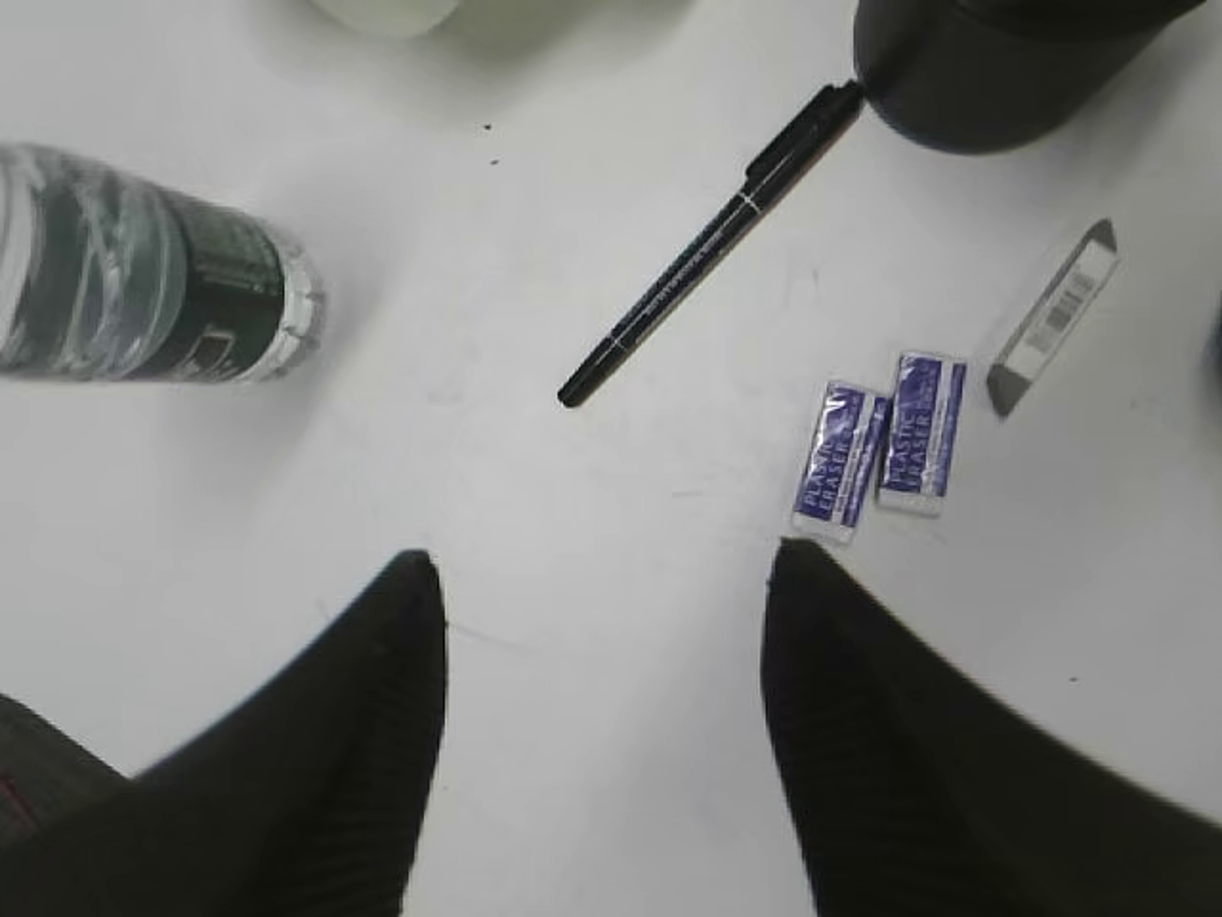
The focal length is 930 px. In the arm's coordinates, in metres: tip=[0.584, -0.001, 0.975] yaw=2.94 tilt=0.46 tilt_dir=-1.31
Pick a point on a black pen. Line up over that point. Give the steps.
Black pen: at (812, 132)
Where the gripper would land: (721, 485)
Error right in the image ~ 0.030 m
Error up in the image ~ 0.117 m
Image right, in the arm's axes = (cos(yaw), sin(yaw)) = (cos(2.94), sin(2.94)) = (-0.980, 0.200)
Image up, in the arm's axes = (-sin(yaw), cos(yaw)) = (-0.200, -0.980)
Move = error right * image right + error up * image up = 0.030 * (-0.980, 0.200) + 0.117 * (-0.200, -0.980) = (-0.053, -0.109) m
New position = tip + move = (0.584, -0.001) + (-0.053, -0.109) = (0.531, -0.110) m
Distance to move = sqrt((-0.053)**2 + (-0.109)**2) = 0.121 m
Already lined up (within 0.02 m)? 0.121 >= 0.02, so no
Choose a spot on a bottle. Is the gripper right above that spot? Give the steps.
Bottle: at (134, 277)
Where the gripper would land: (721, 485)
Error right in the image ~ -0.141 m
Error up in the image ~ 0.061 m
Image right, in the arm's axes = (cos(yaw), sin(yaw)) = (cos(2.94), sin(2.94)) = (-0.980, 0.200)
Image up, in the arm's axes = (-sin(yaw), cos(yaw)) = (-0.200, -0.980)
Move = error right * image right + error up * image up = -0.141 * (-0.980, 0.200) + 0.061 * (-0.200, -0.980) = (0.126, -0.088) m
New position = tip + move = (0.584, -0.001) + (0.126, -0.088) = (0.710, -0.089) m
Distance to move = sqrt(0.126**2 + (-0.088)**2) = 0.154 m
Lined up (within 0.02 m)? 0.154 >= 0.02, so no
